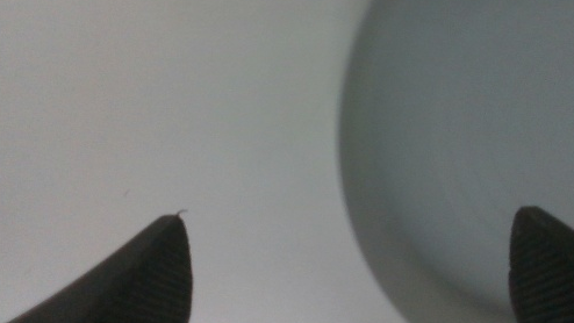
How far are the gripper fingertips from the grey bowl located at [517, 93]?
approx. 0.089 metres
